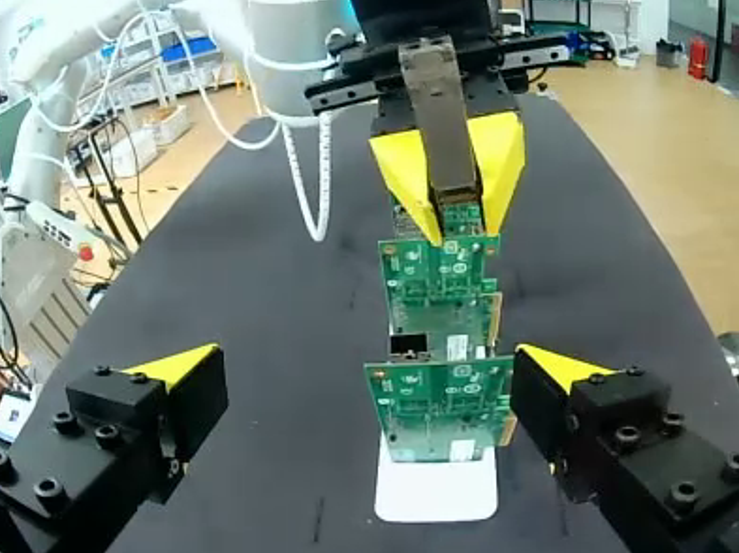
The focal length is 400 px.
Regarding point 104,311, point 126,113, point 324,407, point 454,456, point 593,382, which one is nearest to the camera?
point 593,382

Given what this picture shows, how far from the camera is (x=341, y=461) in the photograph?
26.7cm

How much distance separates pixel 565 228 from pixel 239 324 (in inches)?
14.36

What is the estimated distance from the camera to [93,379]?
7.3 cm

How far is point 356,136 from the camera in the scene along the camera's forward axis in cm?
66.2

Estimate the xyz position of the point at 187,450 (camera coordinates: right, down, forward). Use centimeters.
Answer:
(-4.7, 4.7, 8.8)

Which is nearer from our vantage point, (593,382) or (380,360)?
(593,382)

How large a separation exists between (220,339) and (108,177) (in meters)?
1.467

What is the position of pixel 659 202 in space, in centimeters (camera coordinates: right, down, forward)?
(140.2, -30.3, 152.8)

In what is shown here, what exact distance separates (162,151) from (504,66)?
347.3cm

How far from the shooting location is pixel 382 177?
1.785ft

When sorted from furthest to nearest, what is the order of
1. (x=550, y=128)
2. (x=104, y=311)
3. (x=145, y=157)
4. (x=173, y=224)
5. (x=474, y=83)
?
1. (x=145, y=157)
2. (x=550, y=128)
3. (x=173, y=224)
4. (x=104, y=311)
5. (x=474, y=83)

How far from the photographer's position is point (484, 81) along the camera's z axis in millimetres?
152

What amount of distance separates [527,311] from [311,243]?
253mm

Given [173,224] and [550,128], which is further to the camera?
[550,128]

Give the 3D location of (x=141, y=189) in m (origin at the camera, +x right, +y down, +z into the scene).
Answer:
(-1.647, -0.569, 2.477)

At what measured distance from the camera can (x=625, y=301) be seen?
12.56 inches

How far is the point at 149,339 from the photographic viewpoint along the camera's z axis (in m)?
0.379

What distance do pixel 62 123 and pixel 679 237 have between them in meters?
2.134

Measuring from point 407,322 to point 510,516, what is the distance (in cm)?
15.3

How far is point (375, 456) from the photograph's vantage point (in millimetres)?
267

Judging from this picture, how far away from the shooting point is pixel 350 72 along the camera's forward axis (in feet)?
0.591
